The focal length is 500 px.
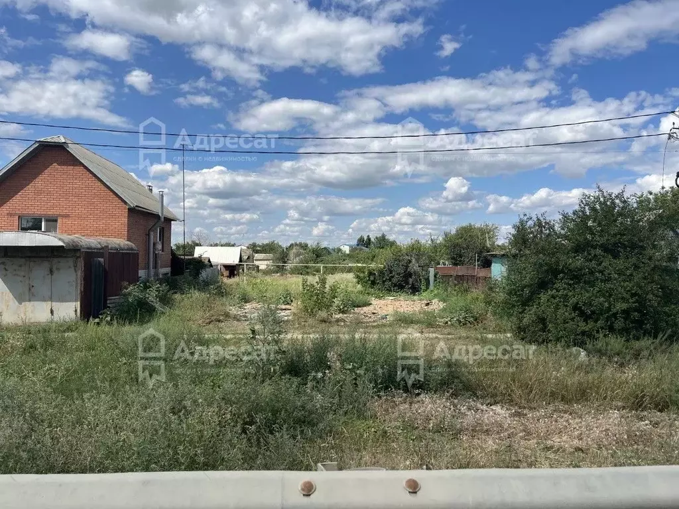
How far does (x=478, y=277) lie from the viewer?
20.4 m

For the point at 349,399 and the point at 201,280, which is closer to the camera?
the point at 349,399

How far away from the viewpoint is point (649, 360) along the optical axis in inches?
282

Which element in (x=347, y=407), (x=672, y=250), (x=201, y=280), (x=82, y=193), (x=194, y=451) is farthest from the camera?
(x=201, y=280)

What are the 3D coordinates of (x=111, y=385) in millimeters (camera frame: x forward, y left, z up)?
(5711, 2627, -1506)

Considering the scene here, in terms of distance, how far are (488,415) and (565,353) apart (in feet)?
9.42

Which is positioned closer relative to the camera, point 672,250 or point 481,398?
point 481,398

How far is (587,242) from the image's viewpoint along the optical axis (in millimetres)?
9383

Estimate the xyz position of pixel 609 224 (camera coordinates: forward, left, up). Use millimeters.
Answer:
(9148, -4966, 556)

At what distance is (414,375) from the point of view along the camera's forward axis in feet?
20.8

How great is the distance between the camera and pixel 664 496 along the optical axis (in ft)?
8.38

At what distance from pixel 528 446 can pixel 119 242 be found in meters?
13.9

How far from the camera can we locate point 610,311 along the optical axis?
8.69 metres

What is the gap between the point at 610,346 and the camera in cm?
796

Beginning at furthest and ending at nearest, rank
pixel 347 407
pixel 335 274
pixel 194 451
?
1. pixel 335 274
2. pixel 347 407
3. pixel 194 451

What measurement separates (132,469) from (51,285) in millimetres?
9853

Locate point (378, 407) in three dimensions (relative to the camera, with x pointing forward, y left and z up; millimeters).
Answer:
(5551, -434, -1709)

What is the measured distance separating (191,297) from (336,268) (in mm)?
21578

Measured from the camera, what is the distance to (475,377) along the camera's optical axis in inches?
254

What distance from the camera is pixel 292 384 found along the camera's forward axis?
18.2 feet

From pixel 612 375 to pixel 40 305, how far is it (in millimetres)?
11819

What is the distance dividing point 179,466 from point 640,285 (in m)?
8.17

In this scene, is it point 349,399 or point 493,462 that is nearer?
point 493,462
